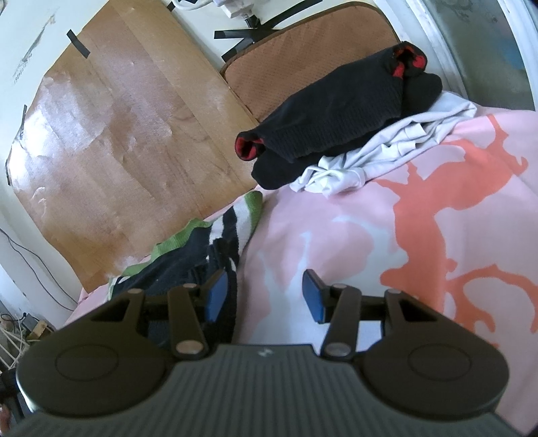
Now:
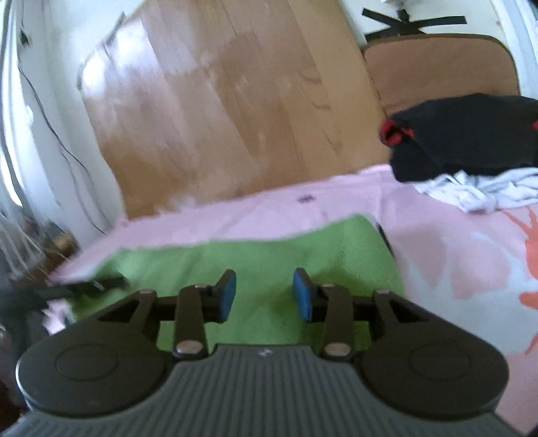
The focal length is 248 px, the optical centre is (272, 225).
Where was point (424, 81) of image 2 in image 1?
[286, 78]
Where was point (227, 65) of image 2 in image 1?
[115, 130]
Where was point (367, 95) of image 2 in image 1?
[237, 114]
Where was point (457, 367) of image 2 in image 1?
on the gripper
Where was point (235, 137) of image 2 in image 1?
[143, 192]
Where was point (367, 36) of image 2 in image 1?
[223, 57]
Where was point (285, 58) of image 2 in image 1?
[157, 108]
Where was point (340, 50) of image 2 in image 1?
[201, 81]
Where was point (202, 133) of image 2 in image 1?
[116, 197]
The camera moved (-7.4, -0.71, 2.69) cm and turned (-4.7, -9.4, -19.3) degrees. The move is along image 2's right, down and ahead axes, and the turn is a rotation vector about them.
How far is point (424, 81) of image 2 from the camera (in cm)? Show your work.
Same point in image 1: (286, 78)
Lens distortion: too large to triangulate
Estimated depth: about 26.3 cm
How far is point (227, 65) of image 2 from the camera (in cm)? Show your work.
Same point in image 1: (115, 130)
Lens distortion: too large to triangulate
Estimated depth: about 36.1 cm
